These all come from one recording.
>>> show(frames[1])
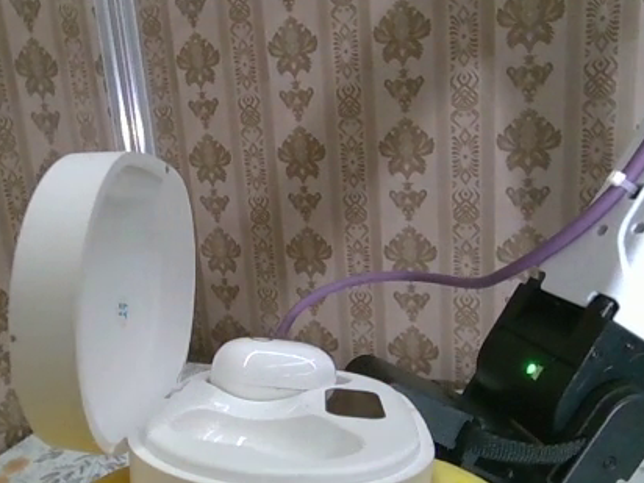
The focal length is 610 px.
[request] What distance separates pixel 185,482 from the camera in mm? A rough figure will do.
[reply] 70
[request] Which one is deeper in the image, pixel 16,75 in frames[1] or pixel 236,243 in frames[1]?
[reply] pixel 236,243 in frames[1]
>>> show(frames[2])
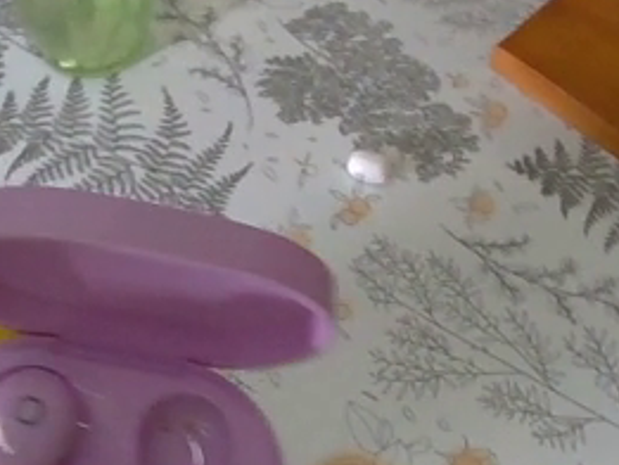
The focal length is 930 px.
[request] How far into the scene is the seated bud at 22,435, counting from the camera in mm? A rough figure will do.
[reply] 132
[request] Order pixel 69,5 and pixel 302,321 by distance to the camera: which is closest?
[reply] pixel 302,321
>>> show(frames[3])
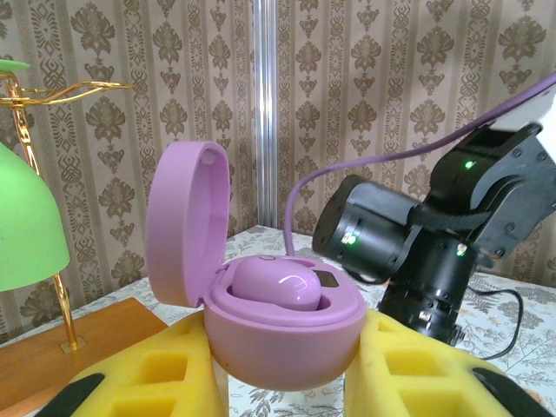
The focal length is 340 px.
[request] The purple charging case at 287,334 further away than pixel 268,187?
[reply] Nope.
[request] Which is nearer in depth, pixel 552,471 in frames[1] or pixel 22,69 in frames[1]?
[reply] pixel 552,471 in frames[1]
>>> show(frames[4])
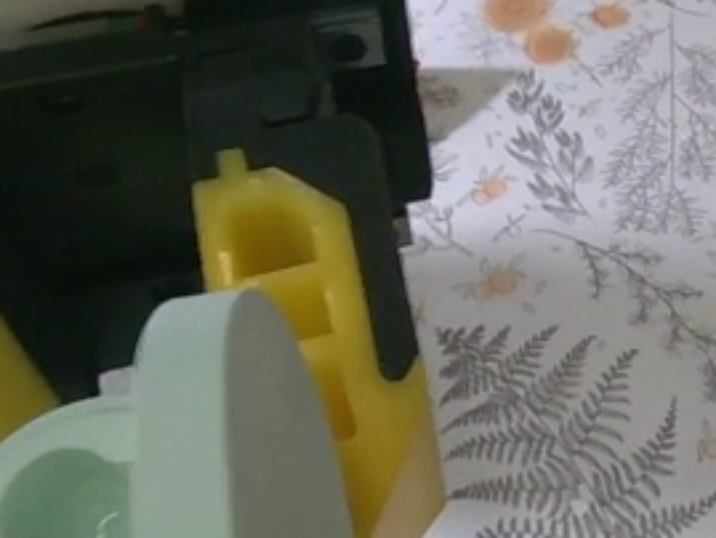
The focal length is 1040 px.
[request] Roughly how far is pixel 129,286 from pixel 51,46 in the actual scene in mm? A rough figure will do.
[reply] 44
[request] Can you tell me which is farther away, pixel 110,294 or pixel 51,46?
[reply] pixel 110,294
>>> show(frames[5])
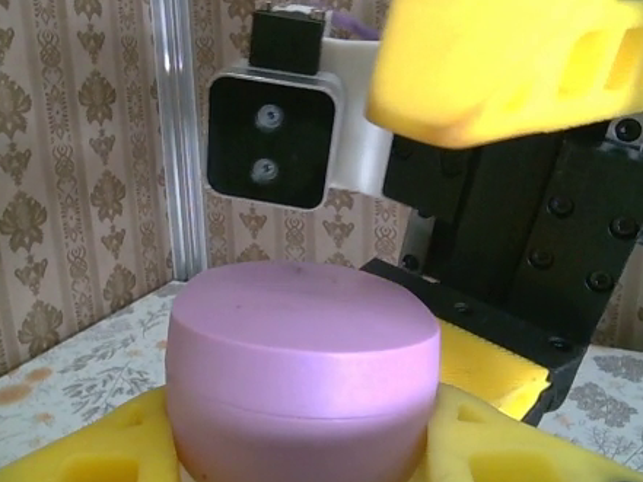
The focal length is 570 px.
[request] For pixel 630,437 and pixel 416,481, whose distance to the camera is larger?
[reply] pixel 630,437
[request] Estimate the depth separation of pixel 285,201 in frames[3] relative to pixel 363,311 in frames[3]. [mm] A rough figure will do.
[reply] 863
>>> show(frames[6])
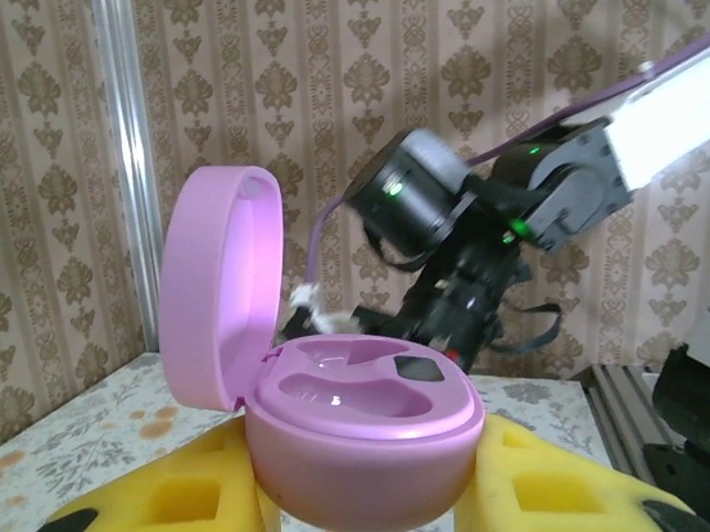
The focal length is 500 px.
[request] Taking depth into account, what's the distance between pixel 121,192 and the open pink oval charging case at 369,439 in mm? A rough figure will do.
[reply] 872
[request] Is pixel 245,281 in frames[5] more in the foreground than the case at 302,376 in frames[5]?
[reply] Nope.
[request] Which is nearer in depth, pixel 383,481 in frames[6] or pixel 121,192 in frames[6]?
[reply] pixel 383,481 in frames[6]
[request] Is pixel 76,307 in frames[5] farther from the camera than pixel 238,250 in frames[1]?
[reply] Nope.
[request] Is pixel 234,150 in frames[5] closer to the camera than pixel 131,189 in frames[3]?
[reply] Yep.
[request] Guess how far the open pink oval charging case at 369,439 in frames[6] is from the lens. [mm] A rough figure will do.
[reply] 66
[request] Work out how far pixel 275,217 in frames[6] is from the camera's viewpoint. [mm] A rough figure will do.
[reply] 104
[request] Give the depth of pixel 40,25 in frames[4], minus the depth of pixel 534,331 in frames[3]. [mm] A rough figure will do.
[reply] -311
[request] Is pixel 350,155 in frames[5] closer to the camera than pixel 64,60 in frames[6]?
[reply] Yep.
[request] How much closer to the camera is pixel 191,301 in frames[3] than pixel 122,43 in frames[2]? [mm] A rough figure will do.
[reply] 401
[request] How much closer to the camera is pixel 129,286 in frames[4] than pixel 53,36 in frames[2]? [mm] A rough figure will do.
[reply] 275
